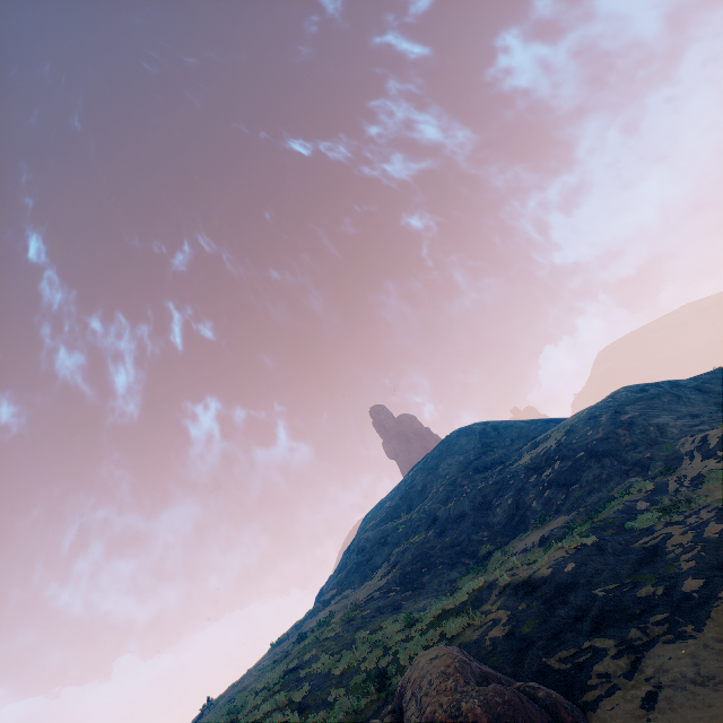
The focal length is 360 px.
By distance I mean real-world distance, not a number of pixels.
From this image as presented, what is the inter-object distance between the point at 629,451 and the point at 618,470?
1737 mm

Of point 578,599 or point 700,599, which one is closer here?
point 700,599

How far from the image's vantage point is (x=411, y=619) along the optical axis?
15516mm

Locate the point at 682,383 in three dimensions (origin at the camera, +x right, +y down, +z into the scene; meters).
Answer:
(26.41, 1.81, 29.70)

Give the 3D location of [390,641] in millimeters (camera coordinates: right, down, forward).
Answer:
(1215, 11795, 15250)

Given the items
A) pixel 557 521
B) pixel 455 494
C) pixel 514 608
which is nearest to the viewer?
pixel 514 608

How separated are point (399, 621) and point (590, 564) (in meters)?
8.99

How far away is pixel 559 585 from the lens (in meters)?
12.2

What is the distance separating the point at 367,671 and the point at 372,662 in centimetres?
37

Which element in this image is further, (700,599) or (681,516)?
(681,516)

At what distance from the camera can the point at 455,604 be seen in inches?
571

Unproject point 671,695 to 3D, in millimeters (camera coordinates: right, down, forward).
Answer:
(6085, 6551, 7094)

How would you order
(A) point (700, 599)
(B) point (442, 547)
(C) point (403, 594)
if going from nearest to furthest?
1. (A) point (700, 599)
2. (C) point (403, 594)
3. (B) point (442, 547)

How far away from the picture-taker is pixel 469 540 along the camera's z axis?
25.2 m

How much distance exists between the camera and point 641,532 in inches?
539

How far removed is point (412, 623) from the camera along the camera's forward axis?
1570 cm

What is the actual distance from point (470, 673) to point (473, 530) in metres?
19.2

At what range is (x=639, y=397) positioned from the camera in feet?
92.7

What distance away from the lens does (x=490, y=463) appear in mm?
36375

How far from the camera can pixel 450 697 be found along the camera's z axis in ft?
25.1

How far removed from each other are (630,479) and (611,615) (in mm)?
11640

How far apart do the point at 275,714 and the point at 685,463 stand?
2103cm

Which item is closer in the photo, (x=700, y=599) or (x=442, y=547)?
(x=700, y=599)
